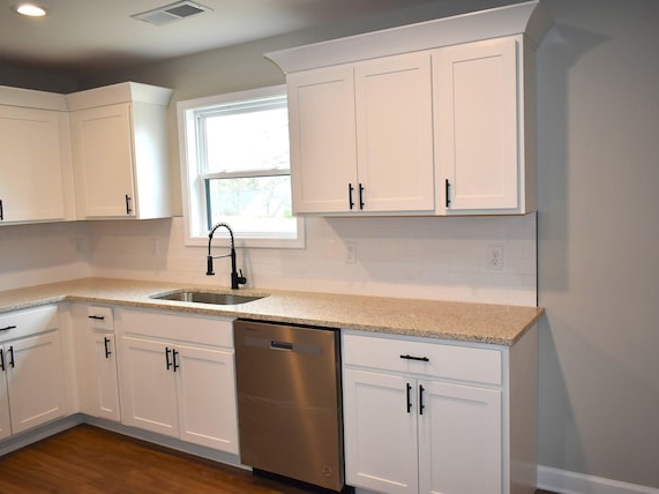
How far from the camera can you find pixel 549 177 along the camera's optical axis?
2.64 metres

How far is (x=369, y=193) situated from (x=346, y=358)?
0.79m

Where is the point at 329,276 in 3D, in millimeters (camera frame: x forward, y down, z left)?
(3309, 170, 0)

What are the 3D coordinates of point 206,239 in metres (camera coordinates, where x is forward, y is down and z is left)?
(3.78, -0.05, 0.82)

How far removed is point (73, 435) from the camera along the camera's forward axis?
143 inches

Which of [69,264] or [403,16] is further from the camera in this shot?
[69,264]

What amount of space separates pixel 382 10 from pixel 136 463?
280 cm

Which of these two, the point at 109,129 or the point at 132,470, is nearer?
the point at 132,470

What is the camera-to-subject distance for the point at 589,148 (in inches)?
101

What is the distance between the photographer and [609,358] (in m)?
2.58

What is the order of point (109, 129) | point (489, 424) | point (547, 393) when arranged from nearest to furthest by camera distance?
point (489, 424)
point (547, 393)
point (109, 129)

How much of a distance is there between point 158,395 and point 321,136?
68.3 inches

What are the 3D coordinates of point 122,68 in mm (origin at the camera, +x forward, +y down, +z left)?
(4079, -1271, 1473)

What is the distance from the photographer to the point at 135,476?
307 centimetres

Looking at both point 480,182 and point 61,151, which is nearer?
point 480,182

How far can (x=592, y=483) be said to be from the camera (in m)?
2.67

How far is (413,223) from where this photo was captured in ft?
9.84

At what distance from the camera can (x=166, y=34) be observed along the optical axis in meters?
3.24

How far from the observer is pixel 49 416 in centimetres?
352

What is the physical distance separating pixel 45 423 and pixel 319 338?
2026 millimetres

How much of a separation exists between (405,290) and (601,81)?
135 cm

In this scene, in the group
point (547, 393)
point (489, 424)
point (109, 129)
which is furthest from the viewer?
point (109, 129)

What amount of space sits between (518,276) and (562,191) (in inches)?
17.5
